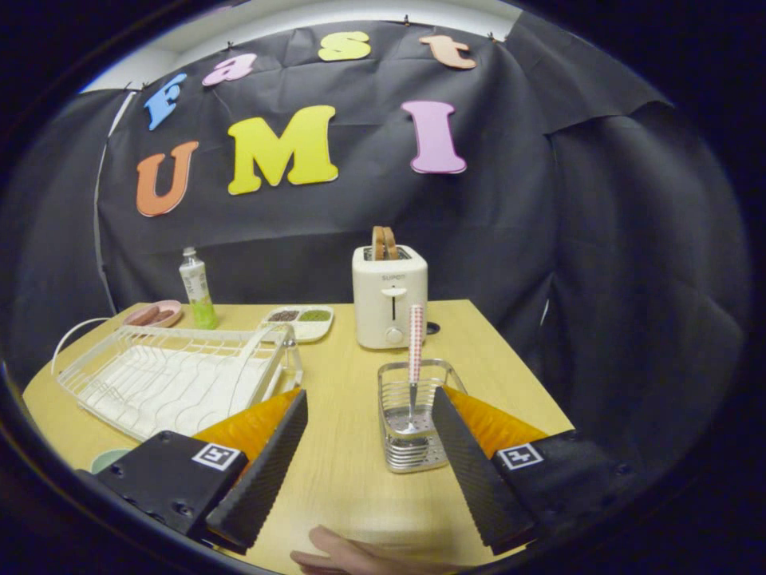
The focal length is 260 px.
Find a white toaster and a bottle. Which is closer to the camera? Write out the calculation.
White toaster: at (388, 280), depth ≈ 43.0 cm
Bottle: at (194, 268), depth ≈ 48.8 cm
Comparison: 43.0 < 48.8
Closer: white toaster
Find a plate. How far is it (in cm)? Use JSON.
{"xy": [311, 318], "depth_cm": 60.5}
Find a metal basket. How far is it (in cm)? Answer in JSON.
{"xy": [403, 450], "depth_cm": 21.1}
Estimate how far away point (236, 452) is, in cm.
6.3
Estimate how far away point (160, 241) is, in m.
0.67
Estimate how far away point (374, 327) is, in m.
0.46
